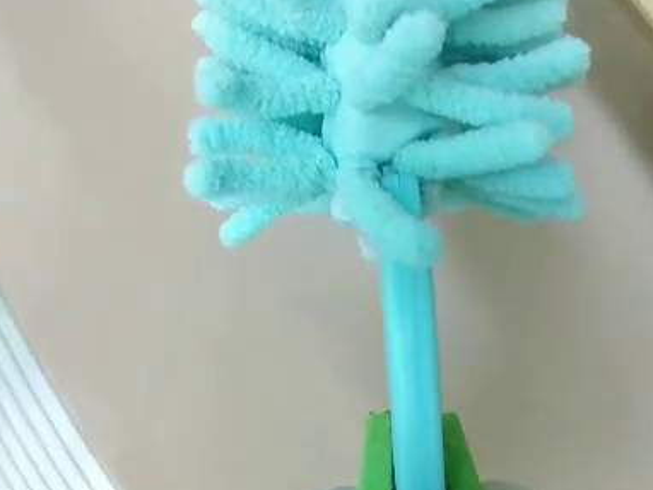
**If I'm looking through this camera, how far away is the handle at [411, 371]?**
That's 10.7 cm.

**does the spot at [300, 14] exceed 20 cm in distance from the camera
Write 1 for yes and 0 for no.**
0

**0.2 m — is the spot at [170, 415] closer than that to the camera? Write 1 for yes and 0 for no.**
0

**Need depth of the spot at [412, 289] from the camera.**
That's 10.9 cm.

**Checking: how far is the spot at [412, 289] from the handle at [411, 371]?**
1.5 cm or so.

